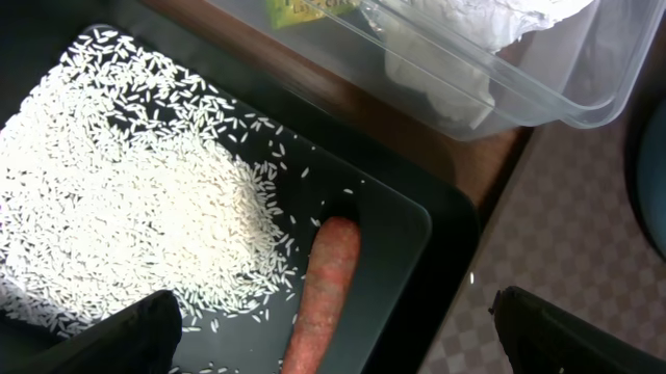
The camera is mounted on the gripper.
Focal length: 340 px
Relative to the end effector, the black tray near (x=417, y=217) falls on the right.
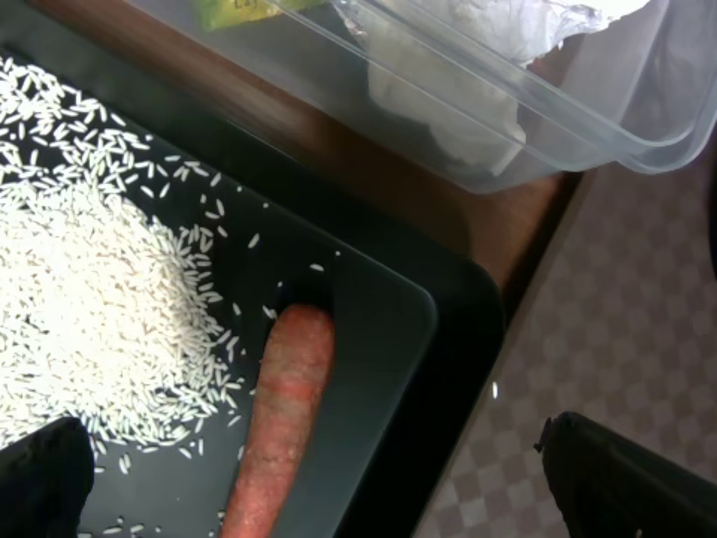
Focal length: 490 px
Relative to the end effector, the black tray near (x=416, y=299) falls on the right.
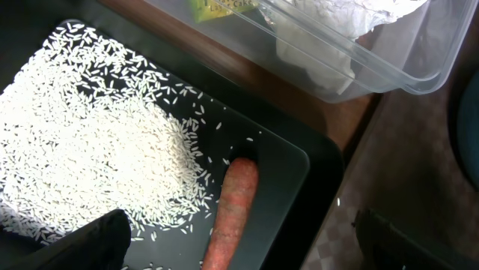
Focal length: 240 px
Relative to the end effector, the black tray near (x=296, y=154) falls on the right.
